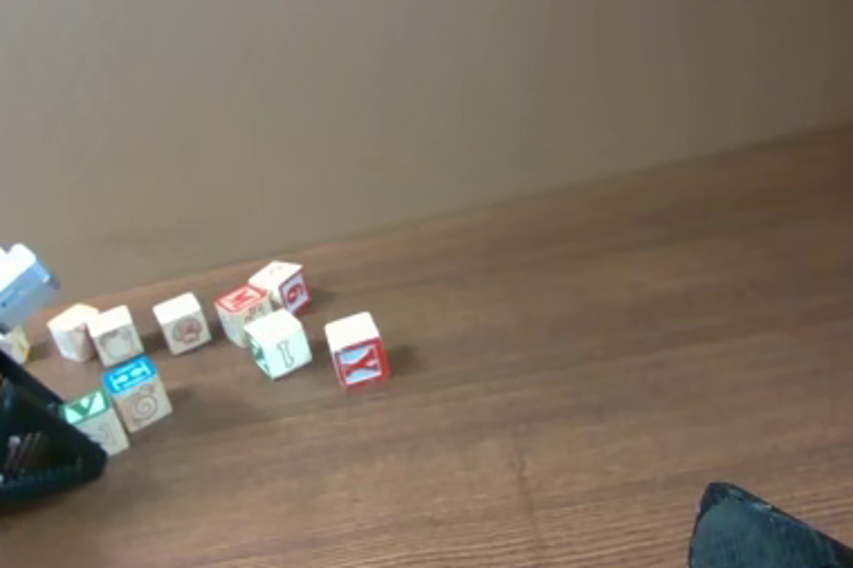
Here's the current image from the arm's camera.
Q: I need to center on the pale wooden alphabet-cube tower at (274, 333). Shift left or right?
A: Confirmed: left.
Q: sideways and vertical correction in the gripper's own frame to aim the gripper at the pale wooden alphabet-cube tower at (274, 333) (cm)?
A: To center the pale wooden alphabet-cube tower at (274, 333) on the tool axis, the gripper moves 4.4 centimeters left and 17.0 centimeters down.
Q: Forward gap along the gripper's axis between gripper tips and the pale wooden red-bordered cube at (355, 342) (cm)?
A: The pale wooden red-bordered cube at (355, 342) is 29.8 centimeters ahead.
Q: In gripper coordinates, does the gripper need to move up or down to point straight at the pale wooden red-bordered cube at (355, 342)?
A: In the gripper's own frame, the vertical direction toward the pale wooden red-bordered cube at (355, 342) is down.
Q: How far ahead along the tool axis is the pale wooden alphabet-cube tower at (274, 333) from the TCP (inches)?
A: Around 12.9 inches forward.
